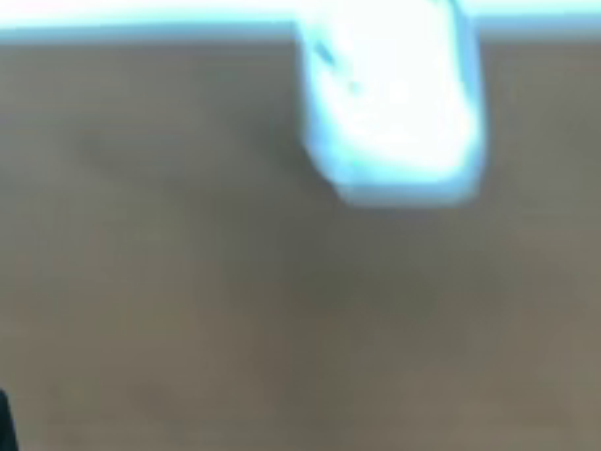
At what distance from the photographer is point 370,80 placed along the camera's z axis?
1.574 ft

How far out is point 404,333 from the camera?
0.482 meters

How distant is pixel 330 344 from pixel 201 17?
0.801 feet

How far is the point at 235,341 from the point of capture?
475 mm

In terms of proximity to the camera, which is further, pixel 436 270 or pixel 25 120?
pixel 25 120

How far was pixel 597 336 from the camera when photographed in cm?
48.7

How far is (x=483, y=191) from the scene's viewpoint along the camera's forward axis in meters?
0.530

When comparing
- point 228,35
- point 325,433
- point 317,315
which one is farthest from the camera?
point 228,35

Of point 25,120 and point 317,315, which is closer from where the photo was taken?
point 317,315

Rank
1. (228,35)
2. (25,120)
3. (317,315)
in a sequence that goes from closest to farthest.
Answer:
(317,315), (25,120), (228,35)

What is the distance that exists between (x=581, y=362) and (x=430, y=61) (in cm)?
18.9

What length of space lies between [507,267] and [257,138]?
0.174 m

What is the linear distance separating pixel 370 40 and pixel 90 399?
0.245m

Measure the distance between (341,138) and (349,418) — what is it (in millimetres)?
149

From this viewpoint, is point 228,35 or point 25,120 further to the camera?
point 228,35

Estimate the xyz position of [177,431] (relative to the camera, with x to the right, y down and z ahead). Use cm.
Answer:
(-6.1, 10.3, 45.1)

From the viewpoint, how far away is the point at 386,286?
1.625ft

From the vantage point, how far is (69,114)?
0.543m

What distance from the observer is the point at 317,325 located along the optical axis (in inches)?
18.96

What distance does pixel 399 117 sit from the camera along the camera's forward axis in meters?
0.475

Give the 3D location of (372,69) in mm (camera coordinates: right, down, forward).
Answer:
(42, -89, 481)

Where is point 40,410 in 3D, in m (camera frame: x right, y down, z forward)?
(-0.130, 0.092, 0.453)

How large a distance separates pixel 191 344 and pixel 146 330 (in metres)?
0.026
